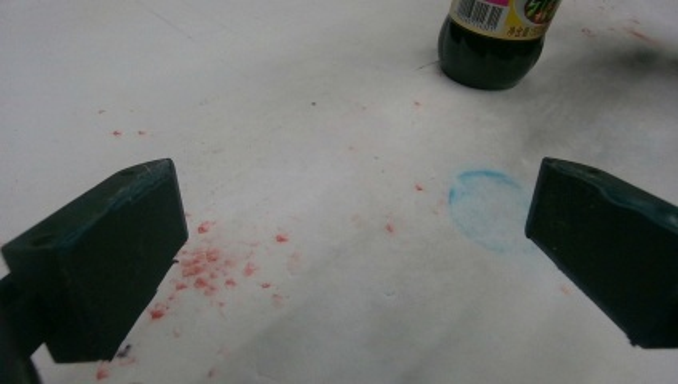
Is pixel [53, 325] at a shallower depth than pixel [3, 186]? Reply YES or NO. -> YES
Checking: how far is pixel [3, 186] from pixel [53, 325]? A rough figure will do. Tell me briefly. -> Pixel [3, 186] and pixel [53, 325] are 0.14 metres apart.
